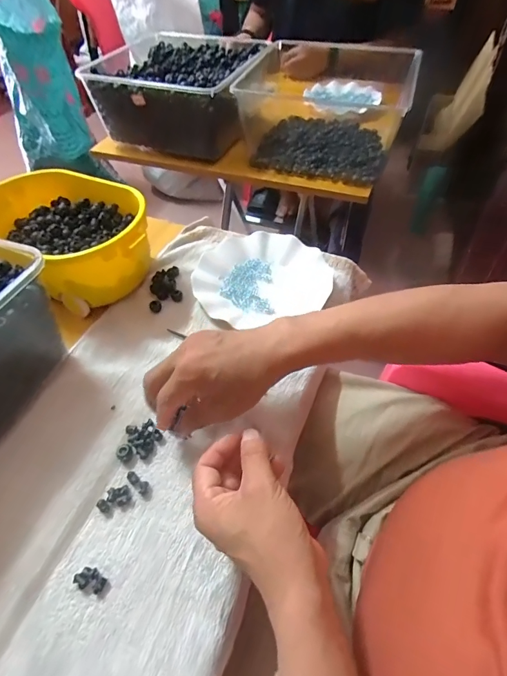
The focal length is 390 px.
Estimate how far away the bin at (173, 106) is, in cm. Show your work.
Edges: (80, 68), (249, 66)
Real span ≈ 35.8 cm
Span in pixels = √((249 − 80)² + (68 − 66)²) = 169 px
Distance from the camera = focal length × real span / span in pixels = 390 × 35.8 / 169 = 82.6 cm
